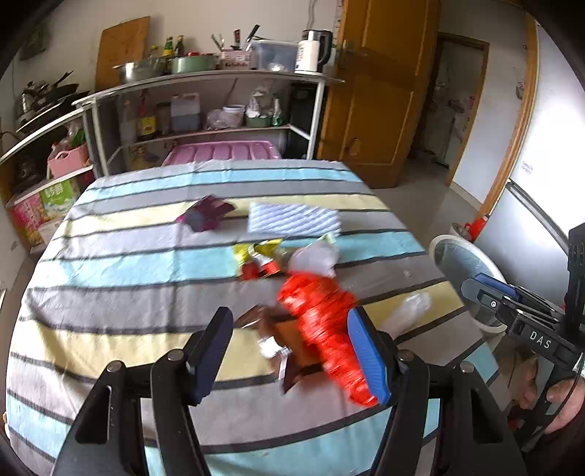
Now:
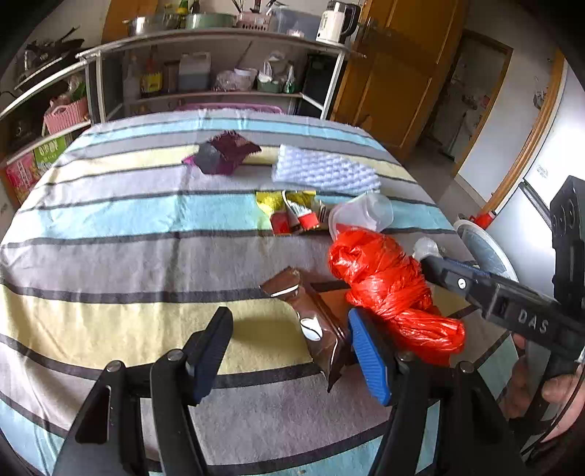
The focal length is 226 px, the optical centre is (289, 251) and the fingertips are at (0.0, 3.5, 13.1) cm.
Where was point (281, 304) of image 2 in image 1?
[249, 332]
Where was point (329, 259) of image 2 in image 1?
[278, 299]
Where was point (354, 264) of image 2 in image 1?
[296, 301]
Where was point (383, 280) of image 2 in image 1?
[316, 313]
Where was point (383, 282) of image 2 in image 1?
[316, 315]
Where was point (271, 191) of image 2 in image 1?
[246, 242]
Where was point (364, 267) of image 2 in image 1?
[302, 304]
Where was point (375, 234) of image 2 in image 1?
[314, 277]
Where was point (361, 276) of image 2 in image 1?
[301, 310]
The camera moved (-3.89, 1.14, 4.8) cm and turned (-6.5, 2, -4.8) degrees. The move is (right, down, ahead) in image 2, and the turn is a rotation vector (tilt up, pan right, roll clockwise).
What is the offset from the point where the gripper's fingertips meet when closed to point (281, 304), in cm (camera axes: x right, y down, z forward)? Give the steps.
Match in image 1: (249, 332)
Lens distortion: small
With the camera's turn undone = (249, 332) rotated by (6.5, -2, 4.8) degrees = (237, 301)
Shift in x = 237 - 281 = -44 px
Pixels from centre = 237 - 289 = -52 px
Depth = (focal length * move right - pixels from centre * move ahead) / shift = (226 * (-3.89) - (-52) * 4.8) / (-44) = (-879.14 - (-249.6)) / (-44) = -629.54 / (-44) = 14.3 cm
Right of the camera = (x - centre x) * depth / focal length = (281 - 289) * 14.3 / 226 = -0.5 cm
Down from the camera = (y - centre y) * depth / focal length = (304 - 251) * 14.3 / 226 = 3.4 cm
Offset = (right, down, depth) - fingertips = (-0.5, 3.4, 14.3) - (0.0, 3.5, 13.1) = (-0.5, -0.1, 1.2) cm
Between the fingers? maybe
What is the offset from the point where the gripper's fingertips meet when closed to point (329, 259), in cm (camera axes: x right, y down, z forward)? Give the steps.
Match in image 1: (278, 299)
Lens distortion: small
With the camera's turn undone = (278, 299) rotated by (6.5, -2, 4.8) degrees = (267, 271)
Shift in x = 267 - 329 = -62 px
Pixels from centre = 267 - 289 = -22 px
Depth = (focal length * move right - pixels from centre * move ahead) / shift = (226 * (-3.89) - (-22) * 4.8) / (-62) = (-879.14 - (-105.6)) / (-62) = -773.54 / (-62) = 12.5 cm
Right of the camera = (x - centre x) * depth / focal length = (329 - 289) * 12.5 / 226 = 2.2 cm
Down from the camera = (y - centre y) * depth / focal length = (259 - 251) * 12.5 / 226 = 0.4 cm
Offset = (right, down, depth) - fingertips = (2.2, 0.4, 12.5) - (0.0, 3.5, 13.1) = (2.2, -3.1, -0.6) cm
Between the fingers? no
